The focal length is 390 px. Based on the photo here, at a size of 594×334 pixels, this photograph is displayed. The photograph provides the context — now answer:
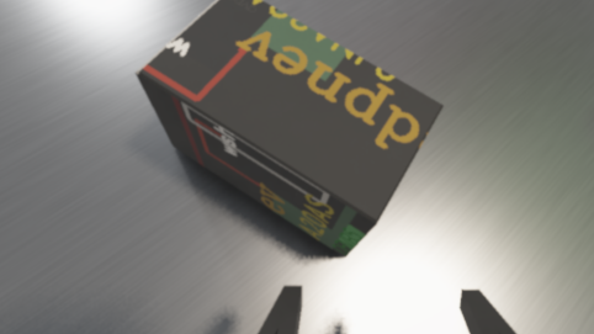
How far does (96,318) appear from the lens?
0.14m

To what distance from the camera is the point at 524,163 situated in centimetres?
17.4

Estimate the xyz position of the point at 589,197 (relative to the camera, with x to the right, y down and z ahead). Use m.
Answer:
(0.136, 0.014, 0.169)

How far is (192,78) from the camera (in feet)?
0.39

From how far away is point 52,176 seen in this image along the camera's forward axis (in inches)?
6.30

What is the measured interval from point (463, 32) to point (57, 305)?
0.714 feet

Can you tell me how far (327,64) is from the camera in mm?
125

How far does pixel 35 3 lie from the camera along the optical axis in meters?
0.19

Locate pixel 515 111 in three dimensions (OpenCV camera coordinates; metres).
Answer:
(0.110, -0.028, 0.185)

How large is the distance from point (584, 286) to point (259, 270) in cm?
13.4

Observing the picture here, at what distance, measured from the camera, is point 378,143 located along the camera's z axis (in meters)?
0.12

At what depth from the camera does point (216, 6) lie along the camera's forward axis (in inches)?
5.17

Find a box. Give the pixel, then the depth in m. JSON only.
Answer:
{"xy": [288, 116], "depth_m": 0.117}
